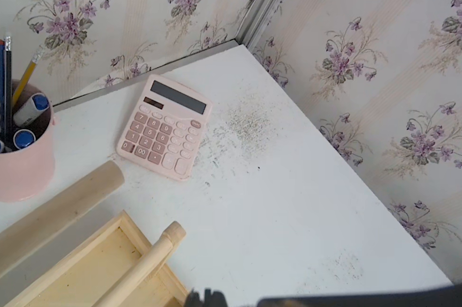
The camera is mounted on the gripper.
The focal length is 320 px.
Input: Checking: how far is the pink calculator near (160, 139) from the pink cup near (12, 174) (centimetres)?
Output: 21.1 centimetres
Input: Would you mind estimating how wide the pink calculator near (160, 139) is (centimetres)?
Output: 11.8 centimetres
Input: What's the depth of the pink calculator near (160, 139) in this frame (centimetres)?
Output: 50.3 centimetres
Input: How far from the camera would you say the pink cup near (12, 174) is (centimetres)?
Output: 34.9 centimetres
